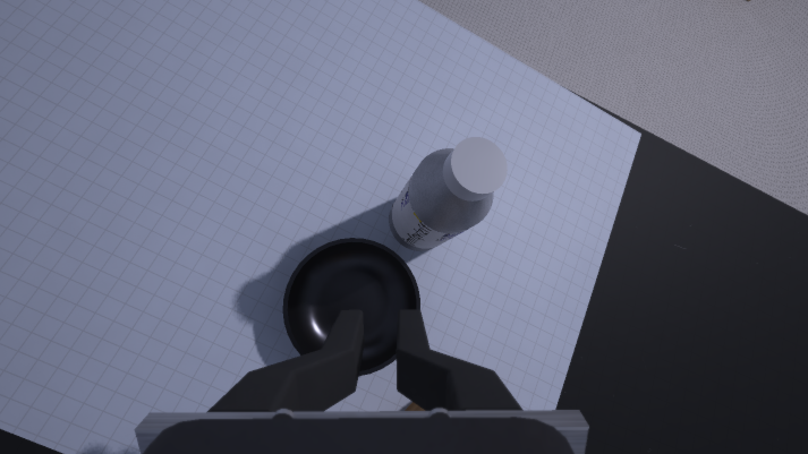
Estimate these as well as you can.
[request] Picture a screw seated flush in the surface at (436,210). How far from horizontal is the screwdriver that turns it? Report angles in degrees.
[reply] 27
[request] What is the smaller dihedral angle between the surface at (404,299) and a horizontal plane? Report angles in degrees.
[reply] 46
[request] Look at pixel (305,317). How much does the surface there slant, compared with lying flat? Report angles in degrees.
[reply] 39
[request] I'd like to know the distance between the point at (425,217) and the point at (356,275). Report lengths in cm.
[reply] 9
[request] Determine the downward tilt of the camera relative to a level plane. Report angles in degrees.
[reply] 73
